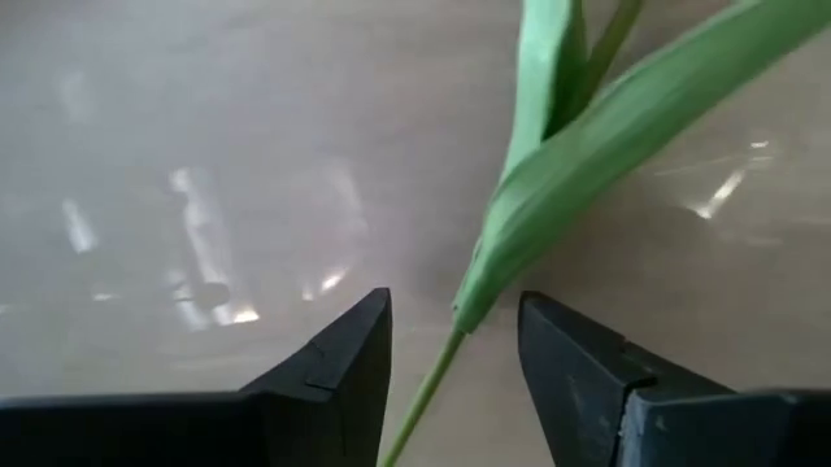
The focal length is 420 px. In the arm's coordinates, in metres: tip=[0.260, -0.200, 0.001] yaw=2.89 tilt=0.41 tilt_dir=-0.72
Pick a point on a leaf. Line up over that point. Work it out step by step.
Leaf: at (609, 123)
Where the gripper would land: (463, 305)
Gap right in the picture ≈ 0.031 m
Gap up in the picture ≈ 0.043 m
Picture right, in the arm's axes = (cos(yaw), sin(yaw)) = (cos(2.89), sin(2.89)) = (-0.969, 0.249)
Picture up, in the arm's axes = (-sin(yaw), cos(yaw)) = (-0.249, -0.969)
Move = gap right × picture right + gap up × picture up = 0.031 × (-0.969, 0.249) + 0.043 × (-0.249, -0.969) = (-0.041, -0.034) m
Target = tip + move = (0.260, -0.200) + (-0.041, -0.034) = (0.219, -0.234) m
Length of the move = √((-0.041)² + (-0.034)²) = 0.053 m
Lined up to begin with (within 0.02 m)? 0.053 ≥ 0.02, so no
